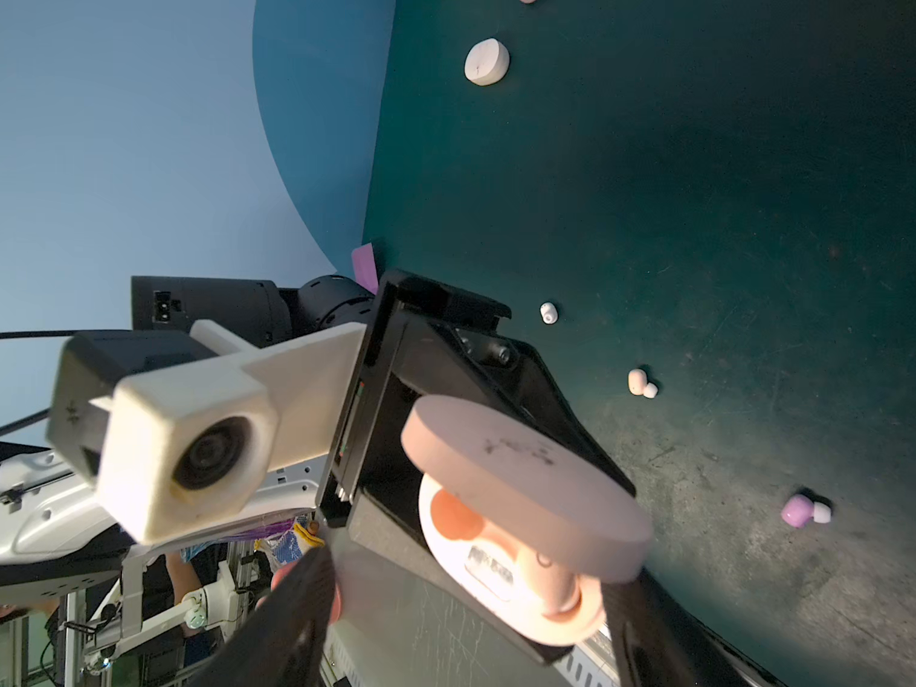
required lateral move for the case seen at <508, 583>: Right.
the case seen at <508, 583> camera depth: 0.10 metres.
